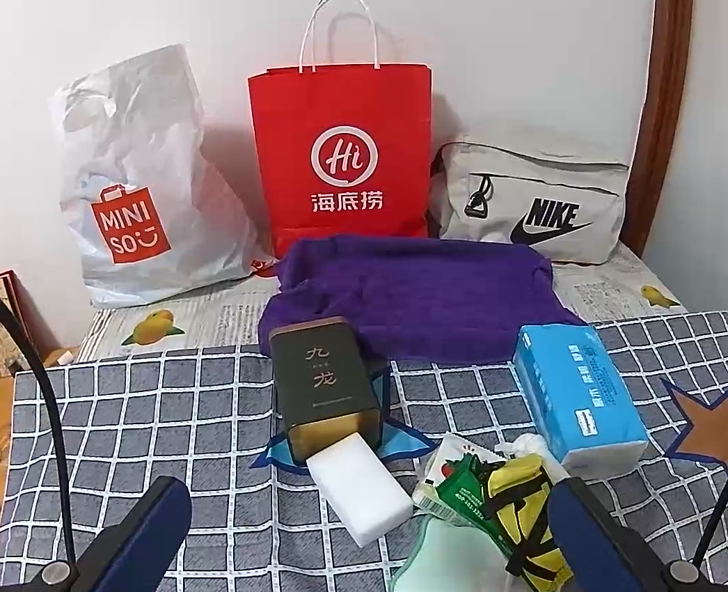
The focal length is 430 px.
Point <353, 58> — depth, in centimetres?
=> 58.3 centimeters
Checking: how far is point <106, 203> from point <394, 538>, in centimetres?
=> 46.6 centimeters
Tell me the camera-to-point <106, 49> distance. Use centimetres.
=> 49.0 centimeters
